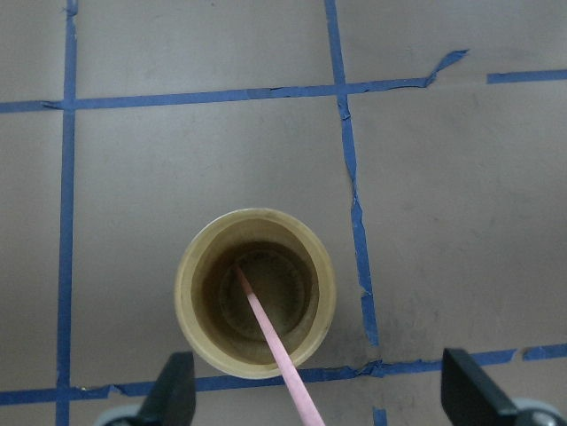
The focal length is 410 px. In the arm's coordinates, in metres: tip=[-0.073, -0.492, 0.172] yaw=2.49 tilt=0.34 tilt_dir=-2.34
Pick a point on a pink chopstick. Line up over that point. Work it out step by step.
Pink chopstick: at (266, 328)
Where the gripper would land: (307, 354)
Gap right in the image ≈ -0.020 m
Gap up in the image ≈ 0.012 m
Image right, in the arm's axes = (cos(yaw), sin(yaw)) = (cos(2.49), sin(2.49)) = (-0.795, 0.606)
Image up, in the arm's axes = (-sin(yaw), cos(yaw)) = (-0.606, -0.795)
Move = gap right × image right + gap up × image up = -0.020 × (-0.795, 0.606) + 0.012 × (-0.606, -0.795) = (0.009, -0.022) m
Target = tip + move = (-0.073, -0.492) + (0.009, -0.022) = (-0.064, -0.514) m
Length of the move = √(0.009² + (-0.022)²) = 0.024 m
Lined up before moving (within 0.02 m)? 0.024 ≥ 0.02, so no
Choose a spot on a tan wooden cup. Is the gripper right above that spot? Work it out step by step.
Tan wooden cup: at (191, 301)
Where the gripper would land: (307, 354)
Gap right in the image ≈ -0.059 m
Gap up in the image ≈ 0.027 m
Image right, in the arm's axes = (cos(yaw), sin(yaw)) = (cos(2.49), sin(2.49)) = (-0.795, 0.606)
Image up, in the arm's axes = (-sin(yaw), cos(yaw)) = (-0.606, -0.795)
Move = gap right × image right + gap up × image up = -0.059 × (-0.795, 0.606) + 0.027 × (-0.606, -0.795) = (0.031, -0.057) m
Target = tip + move = (-0.073, -0.492) + (0.031, -0.057) = (-0.042, -0.549) m
Length of the move = √(0.031² + (-0.057)²) = 0.065 m
Lined up (within 0.02 m)? 0.065 ≥ 0.02, so no
